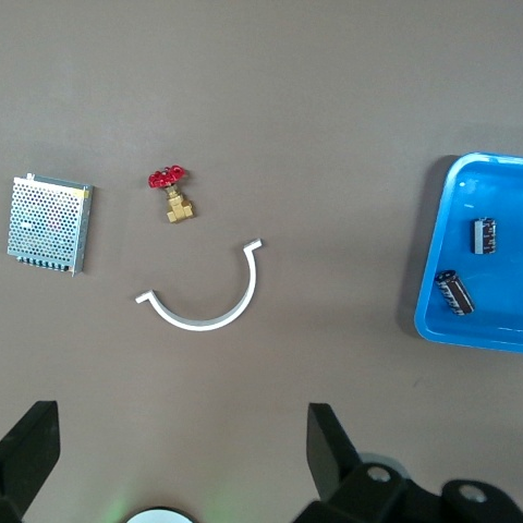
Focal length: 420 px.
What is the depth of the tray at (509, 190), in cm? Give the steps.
Physical span ≈ 26.2 cm
Opposite edges: (483, 346), (506, 156)
Apparent span = √((506 - 483)² + (346 - 156)²) = 191 px
Depth = focal length × physical span / apparent span = 420 × 26.2 / 191 = 57.6 cm
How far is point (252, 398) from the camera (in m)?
0.661
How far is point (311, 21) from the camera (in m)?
0.554
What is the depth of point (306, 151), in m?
0.586
